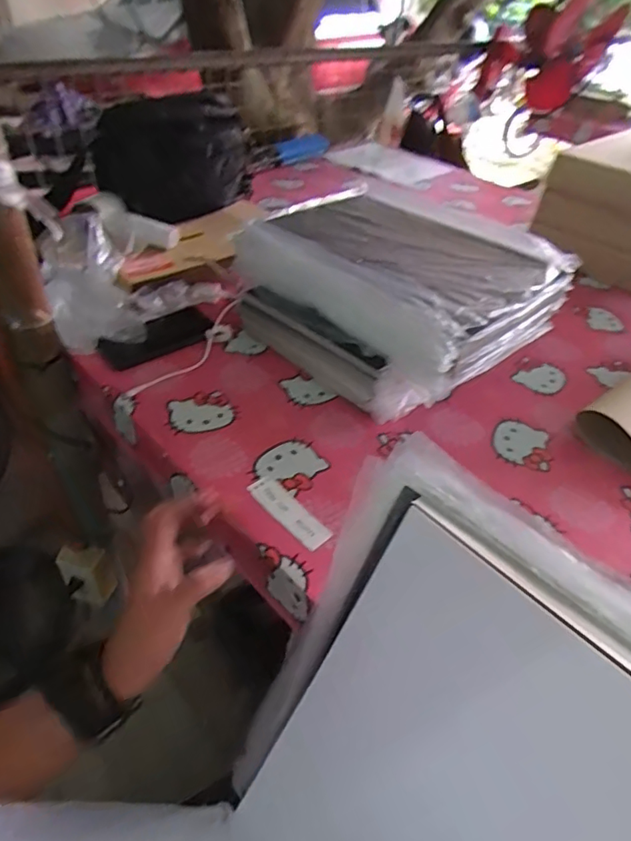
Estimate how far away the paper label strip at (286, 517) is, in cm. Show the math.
Endpoints: (256, 481), (323, 545)
Real size ≈ 10.0 cm
Apparent size = sqrt((323 - 256)^2 + (545 - 481)^2) = 93 px
Focal length ≈ 530 px
Depth = focal length * real size / apparent size = 530 * 10.0 / 93 = 57.0 cm
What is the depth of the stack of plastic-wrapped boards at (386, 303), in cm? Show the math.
Endpoints: (235, 267), (579, 267)
Real size ≈ 50.9 cm
Apparent size = 579 - 235 = 344 px
Depth = focal length * real size / apparent size = 530 * 50.9 / 344 = 78.4 cm
